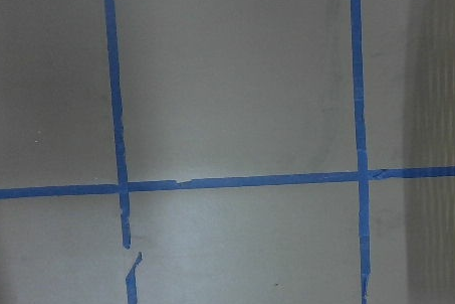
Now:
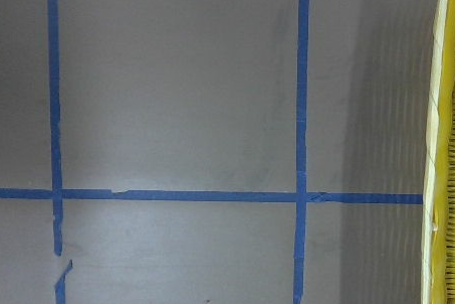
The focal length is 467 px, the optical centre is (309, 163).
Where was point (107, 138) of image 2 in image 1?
[170, 129]
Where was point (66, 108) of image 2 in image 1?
[128, 102]
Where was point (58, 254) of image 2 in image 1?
[127, 247]
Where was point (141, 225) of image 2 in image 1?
[206, 214]
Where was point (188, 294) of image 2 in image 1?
[256, 279]
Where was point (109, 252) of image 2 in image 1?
[177, 242]
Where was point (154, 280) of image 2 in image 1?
[222, 267]
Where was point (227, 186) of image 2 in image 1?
[289, 169]
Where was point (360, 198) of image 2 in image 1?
[421, 173]
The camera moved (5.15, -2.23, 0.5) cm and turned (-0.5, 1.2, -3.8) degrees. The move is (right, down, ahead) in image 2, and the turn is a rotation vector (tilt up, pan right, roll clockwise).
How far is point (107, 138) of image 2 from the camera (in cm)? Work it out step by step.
Match in image 1: (170, 129)
Lens distortion: small
With the camera's turn undone = (170, 129) rotated by (0.5, -1.2, 3.8) degrees = (162, 115)
Shift in x = 162 − 107 = 55 px
Pixels from centre = 162 − 309 = -147 px
Depth = (focal length × move right − pixels from centre × move ahead) / shift = (467 × 5.15 − (-147) × 0.5) / 55 = (2405.05 − (-73.5)) / 55 = 2478.55 / 55 = 45.1 cm
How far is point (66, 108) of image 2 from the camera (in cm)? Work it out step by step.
Match in image 1: (128, 102)
Lens distortion: small
With the camera's turn undone = (128, 102) rotated by (0.5, -1.2, 3.8) degrees = (121, 85)
Shift in x = 121 − 66 = 55 px
Pixels from centre = 121 − 309 = -188 px
Depth = (focal length × move right − pixels from centre × move ahead) / shift = (467 × 5.15 − (-188) × 0.5) / 55 = (2405.05 − (-94)) / 55 = 2499.05 / 55 = 45.4 cm
